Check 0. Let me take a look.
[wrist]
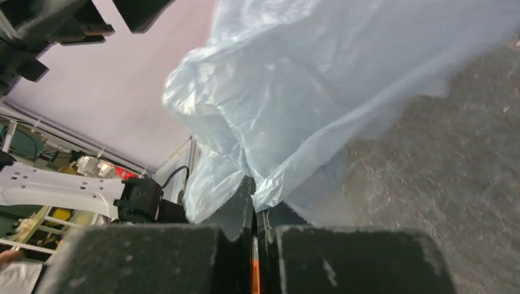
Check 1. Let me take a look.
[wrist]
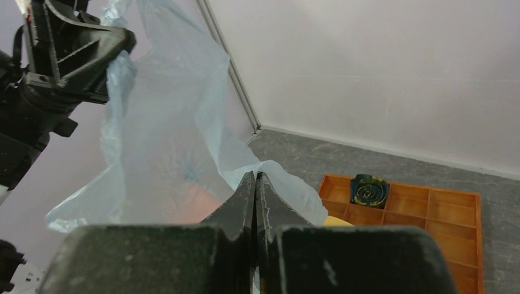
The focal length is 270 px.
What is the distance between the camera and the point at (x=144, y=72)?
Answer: approximately 26.0 cm
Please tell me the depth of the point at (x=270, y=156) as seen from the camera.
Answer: approximately 97.5 cm
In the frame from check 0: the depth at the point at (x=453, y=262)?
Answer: approximately 22.3 cm
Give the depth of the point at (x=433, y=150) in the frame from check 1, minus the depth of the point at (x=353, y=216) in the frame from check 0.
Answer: 41.1 cm
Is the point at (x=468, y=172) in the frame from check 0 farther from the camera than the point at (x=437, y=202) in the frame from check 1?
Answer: no
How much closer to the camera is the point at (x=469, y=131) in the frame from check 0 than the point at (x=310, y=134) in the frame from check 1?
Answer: 72.4 cm
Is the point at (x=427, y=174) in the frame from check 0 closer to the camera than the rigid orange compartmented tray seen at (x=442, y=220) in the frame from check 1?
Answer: yes
